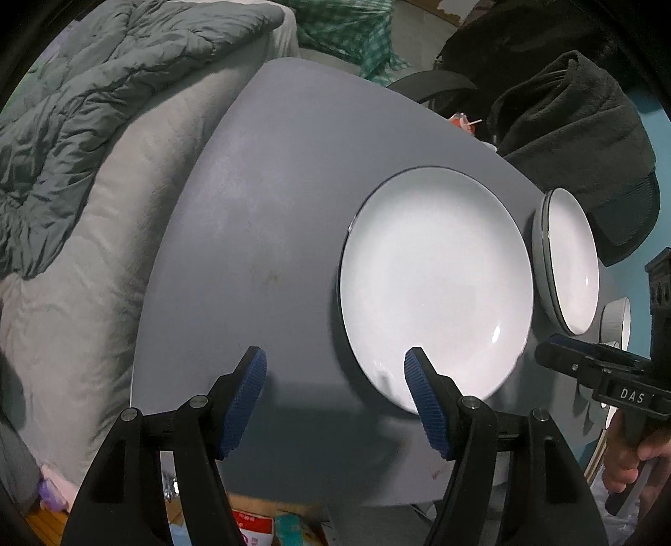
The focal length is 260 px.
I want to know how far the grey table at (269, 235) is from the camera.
15.9 cm
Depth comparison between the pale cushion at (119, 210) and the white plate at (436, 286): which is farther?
the pale cushion
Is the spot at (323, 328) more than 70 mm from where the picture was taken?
yes
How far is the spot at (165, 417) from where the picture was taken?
6.5 cm
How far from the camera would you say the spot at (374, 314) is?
15.7 cm
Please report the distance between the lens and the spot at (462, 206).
17.4 cm
